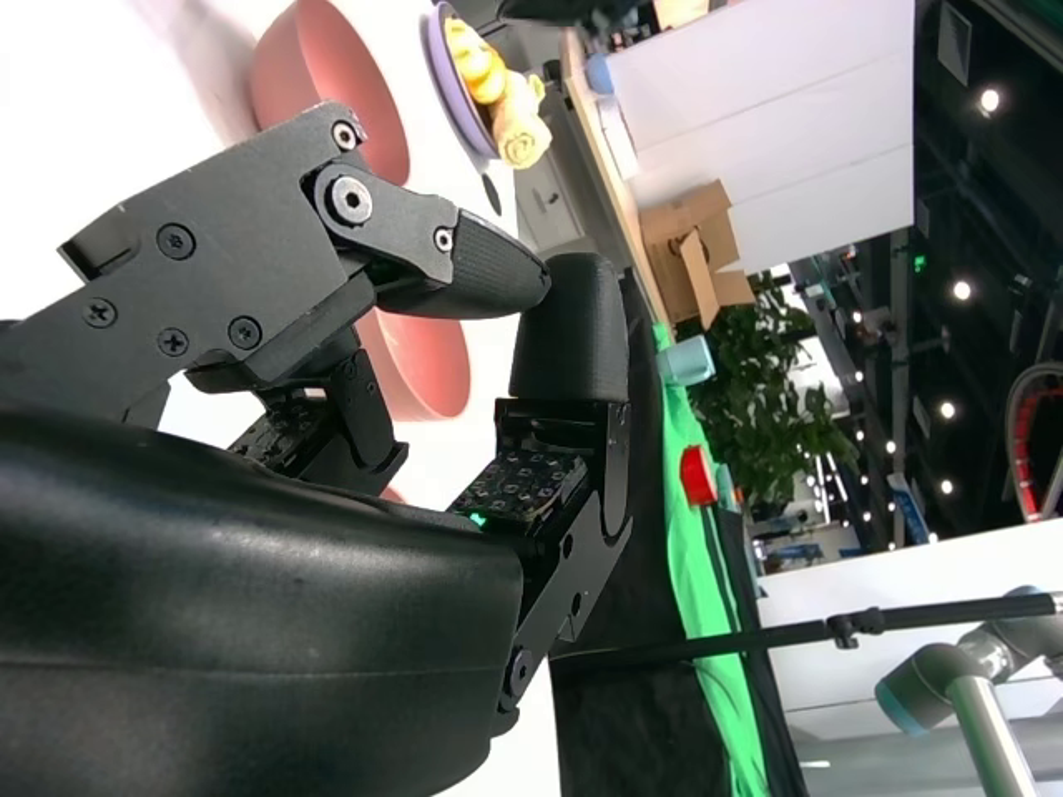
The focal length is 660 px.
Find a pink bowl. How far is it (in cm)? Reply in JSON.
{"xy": [334, 53], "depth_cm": 43.2}
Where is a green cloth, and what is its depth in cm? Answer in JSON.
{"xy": [700, 596], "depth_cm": 100.5}
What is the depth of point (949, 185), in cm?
355.8
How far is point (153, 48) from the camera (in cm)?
33.4
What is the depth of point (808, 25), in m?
1.828
